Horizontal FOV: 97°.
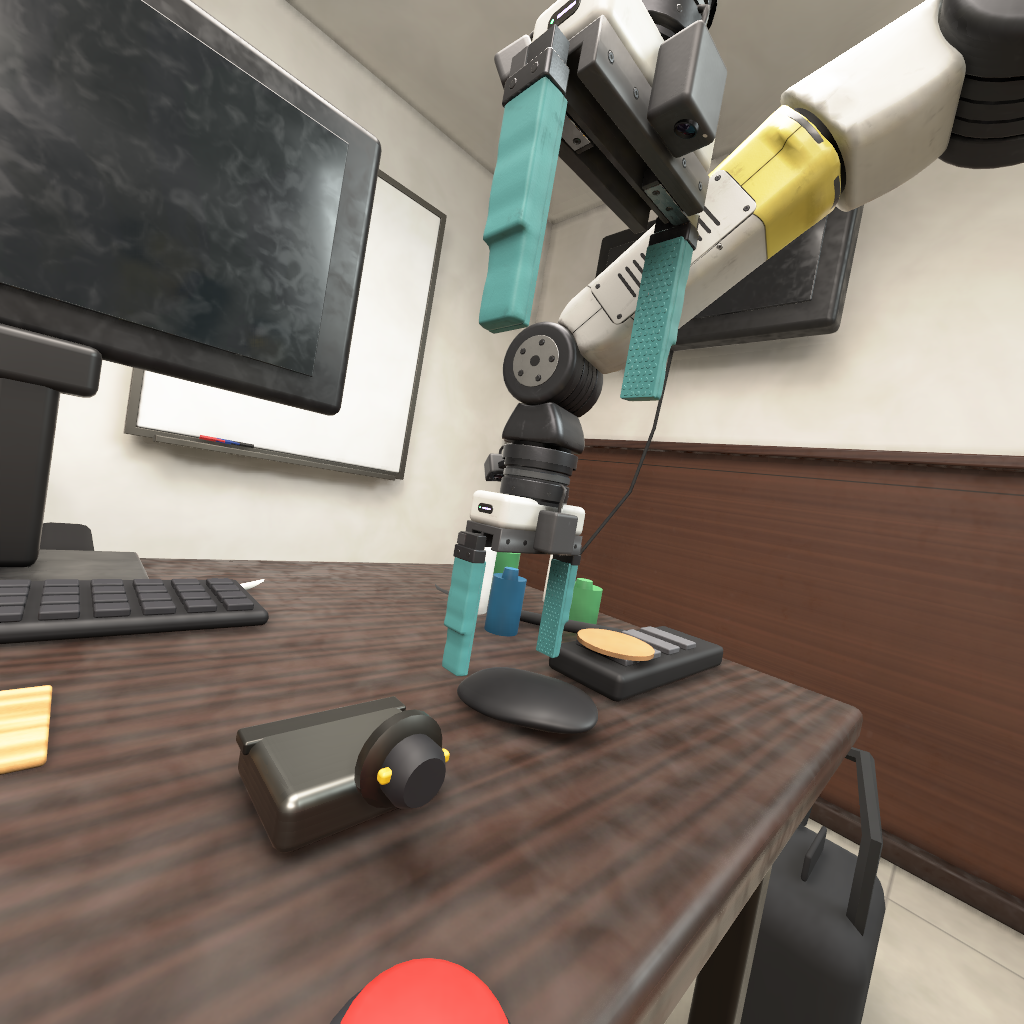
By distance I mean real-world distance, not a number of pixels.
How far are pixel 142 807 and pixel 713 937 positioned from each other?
309 mm

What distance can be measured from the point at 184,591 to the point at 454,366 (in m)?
2.260

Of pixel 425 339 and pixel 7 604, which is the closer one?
pixel 7 604

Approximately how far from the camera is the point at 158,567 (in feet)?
2.169

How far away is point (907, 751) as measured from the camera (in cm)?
146.8

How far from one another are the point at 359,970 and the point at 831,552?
192.9cm

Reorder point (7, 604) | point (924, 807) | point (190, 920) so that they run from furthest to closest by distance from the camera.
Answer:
point (924, 807), point (7, 604), point (190, 920)

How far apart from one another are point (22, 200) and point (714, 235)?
2.285 feet

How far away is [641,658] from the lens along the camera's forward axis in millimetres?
497

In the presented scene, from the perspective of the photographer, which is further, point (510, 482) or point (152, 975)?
point (510, 482)

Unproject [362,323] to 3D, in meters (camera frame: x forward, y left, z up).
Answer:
(2.087, 0.687, 0.867)

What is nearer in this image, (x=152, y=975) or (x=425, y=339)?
(x=152, y=975)

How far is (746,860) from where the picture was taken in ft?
0.920

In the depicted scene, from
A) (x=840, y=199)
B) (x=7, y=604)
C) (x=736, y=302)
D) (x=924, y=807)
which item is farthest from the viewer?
(x=736, y=302)

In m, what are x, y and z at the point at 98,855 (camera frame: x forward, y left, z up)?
(0.206, 0.187, -0.156)

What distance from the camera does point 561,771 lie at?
0.332 metres

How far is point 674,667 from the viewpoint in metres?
0.543

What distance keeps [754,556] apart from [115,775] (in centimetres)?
199.8

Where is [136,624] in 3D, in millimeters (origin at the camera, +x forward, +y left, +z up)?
(427, 353, -106)

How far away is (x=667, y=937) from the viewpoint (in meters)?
0.215

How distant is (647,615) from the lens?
7.051ft

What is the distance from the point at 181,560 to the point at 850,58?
0.929 m

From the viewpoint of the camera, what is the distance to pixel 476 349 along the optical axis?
2659mm
